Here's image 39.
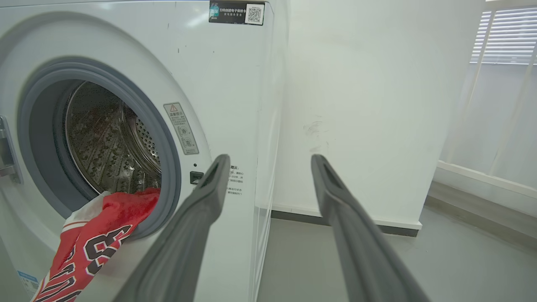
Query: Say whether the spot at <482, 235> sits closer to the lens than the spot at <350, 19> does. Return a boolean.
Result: false
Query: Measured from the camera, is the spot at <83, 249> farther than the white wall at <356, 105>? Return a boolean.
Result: false
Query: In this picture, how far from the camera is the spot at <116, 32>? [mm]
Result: about 278 mm
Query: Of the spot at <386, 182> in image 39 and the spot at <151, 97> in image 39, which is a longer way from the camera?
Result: the spot at <386, 182> in image 39
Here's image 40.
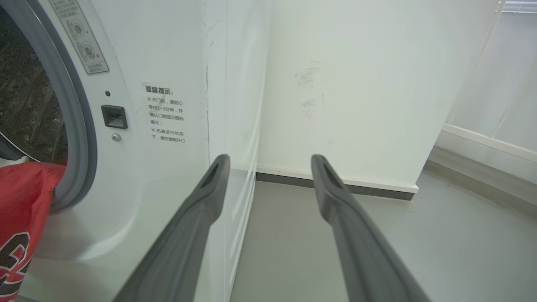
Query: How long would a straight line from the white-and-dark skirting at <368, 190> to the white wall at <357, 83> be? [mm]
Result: about 465 mm
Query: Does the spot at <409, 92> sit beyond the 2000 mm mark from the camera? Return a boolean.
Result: false
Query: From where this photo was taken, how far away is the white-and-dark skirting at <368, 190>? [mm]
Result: about 896 mm
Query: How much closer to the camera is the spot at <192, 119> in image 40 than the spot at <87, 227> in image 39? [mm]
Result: 194 mm
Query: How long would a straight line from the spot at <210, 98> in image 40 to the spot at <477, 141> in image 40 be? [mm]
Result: about 1519 mm
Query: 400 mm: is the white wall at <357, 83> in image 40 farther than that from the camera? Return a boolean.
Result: true
